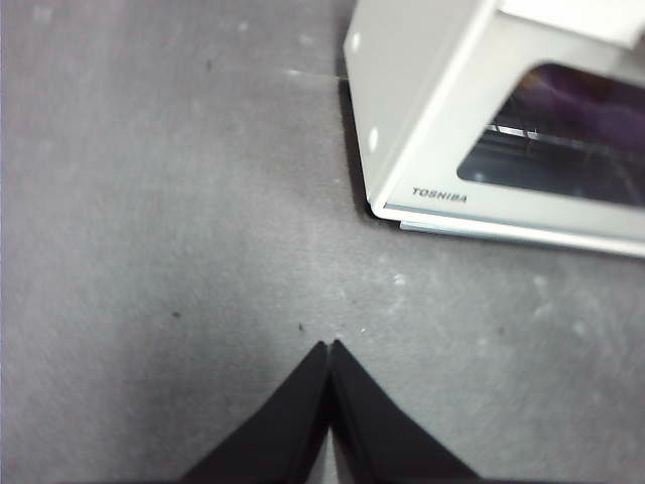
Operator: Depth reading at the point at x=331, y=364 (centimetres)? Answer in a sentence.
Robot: Along the camera's viewing axis, the point at x=331, y=364 is 10.5 cm out.
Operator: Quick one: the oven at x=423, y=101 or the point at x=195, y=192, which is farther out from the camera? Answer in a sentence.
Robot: Between the point at x=195, y=192 and the oven at x=423, y=101, the object deeper in the scene is the point at x=195, y=192.
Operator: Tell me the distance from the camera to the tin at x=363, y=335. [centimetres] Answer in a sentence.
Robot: I can't find the tin in this picture.
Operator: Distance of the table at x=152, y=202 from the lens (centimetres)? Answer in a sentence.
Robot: The camera sees the table at x=152, y=202 at a depth of 30.9 cm.
